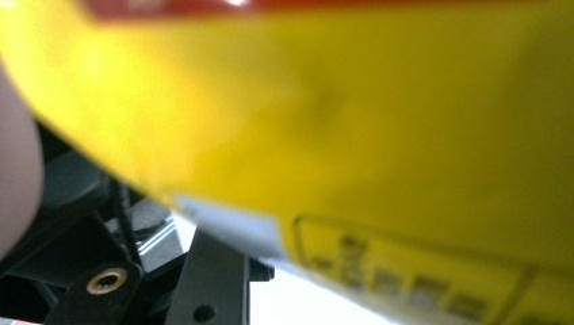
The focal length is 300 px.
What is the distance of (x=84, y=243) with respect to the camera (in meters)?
0.295

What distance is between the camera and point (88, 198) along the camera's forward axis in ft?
0.821

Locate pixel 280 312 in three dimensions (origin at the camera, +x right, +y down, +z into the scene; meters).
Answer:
(-0.004, 0.102, 0.200)

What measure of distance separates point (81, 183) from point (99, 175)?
1.7 cm

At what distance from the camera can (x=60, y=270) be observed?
0.963 feet

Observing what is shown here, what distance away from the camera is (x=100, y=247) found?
1.014ft

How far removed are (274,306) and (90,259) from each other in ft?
0.735

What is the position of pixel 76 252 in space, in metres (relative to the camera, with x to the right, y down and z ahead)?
(-0.211, 0.091, 0.294)

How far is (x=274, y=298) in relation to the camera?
0.208m

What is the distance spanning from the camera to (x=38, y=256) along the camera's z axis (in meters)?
0.271

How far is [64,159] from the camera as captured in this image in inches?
11.77

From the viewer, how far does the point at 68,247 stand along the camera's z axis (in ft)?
0.936

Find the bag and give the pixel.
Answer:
(339,136)
